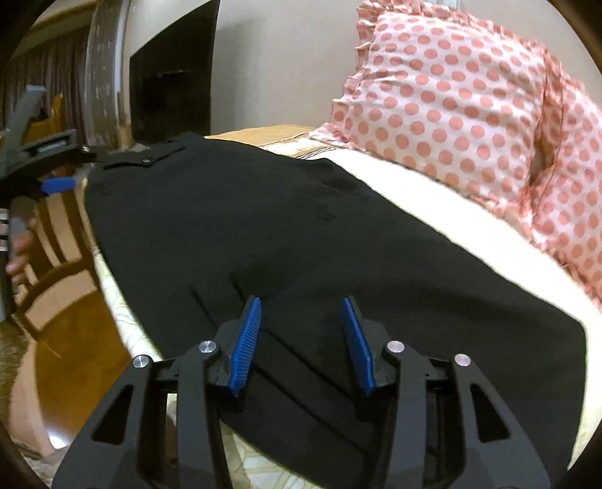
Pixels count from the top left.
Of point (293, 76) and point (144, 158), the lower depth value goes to point (144, 158).
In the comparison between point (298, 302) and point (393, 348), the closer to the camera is point (393, 348).
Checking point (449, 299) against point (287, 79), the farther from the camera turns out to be point (287, 79).
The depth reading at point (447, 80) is 28.9 centimetres.
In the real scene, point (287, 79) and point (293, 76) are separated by 2.5 centimetres, point to point.
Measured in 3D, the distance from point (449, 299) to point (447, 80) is 42.2 centimetres.
